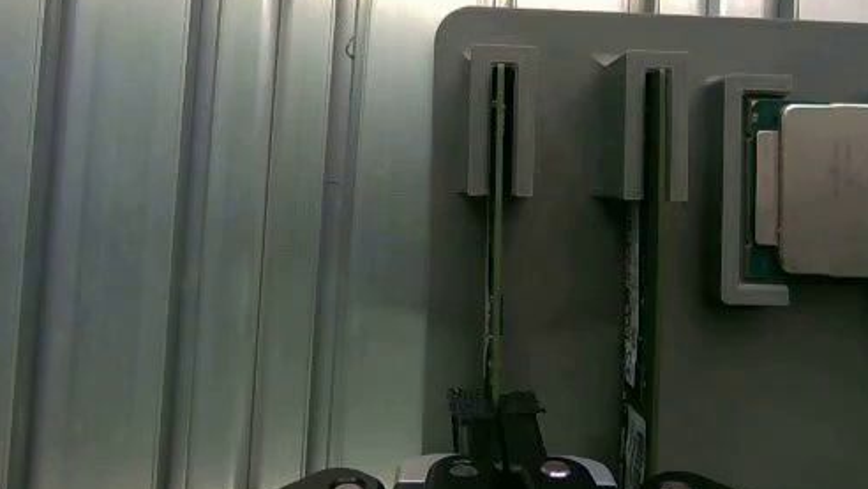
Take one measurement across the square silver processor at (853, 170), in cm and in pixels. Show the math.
Actual size ≈ 4.2 cm
Endpoints: (853, 105), (853, 276)
Size in the image = 276 - 105 = 171 px
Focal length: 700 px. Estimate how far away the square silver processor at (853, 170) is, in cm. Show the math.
Distance from the camera = focal length * actual size / size in the image = 700 * 4.2 / 171 = 17.2 cm
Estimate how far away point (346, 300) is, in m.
0.186
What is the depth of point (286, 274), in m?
0.187
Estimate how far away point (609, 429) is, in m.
0.178
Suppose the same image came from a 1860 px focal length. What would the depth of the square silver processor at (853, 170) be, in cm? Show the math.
Distance from the camera = focal length * actual size / size in the image = 1860 * 4.2 / 171 = 45.7 cm
